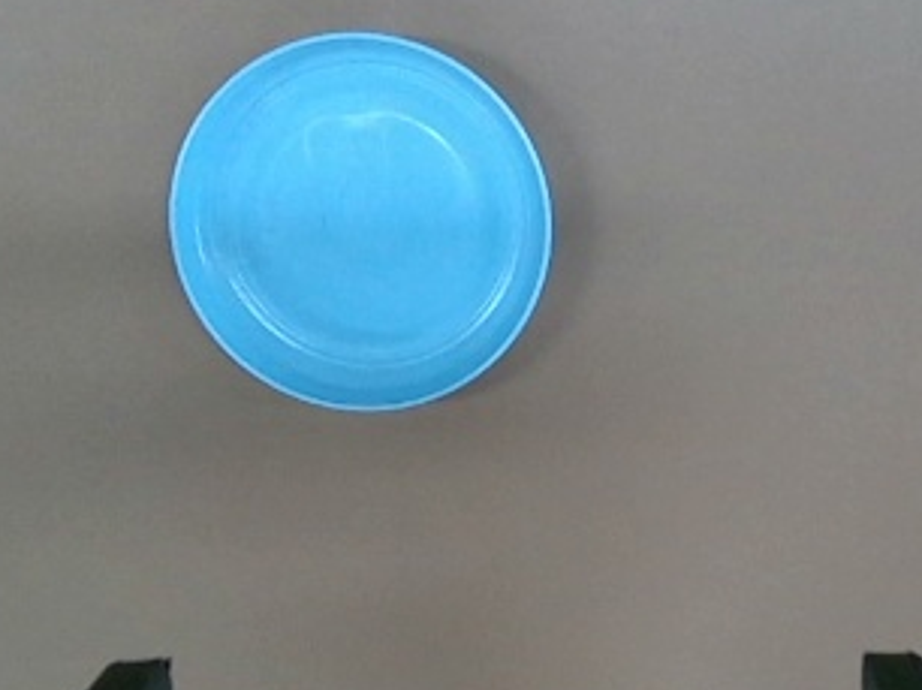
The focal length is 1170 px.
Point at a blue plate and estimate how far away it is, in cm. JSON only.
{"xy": [363, 215], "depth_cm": 62.1}
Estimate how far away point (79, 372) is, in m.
0.645
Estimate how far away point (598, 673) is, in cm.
67.1
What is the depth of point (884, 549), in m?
0.655
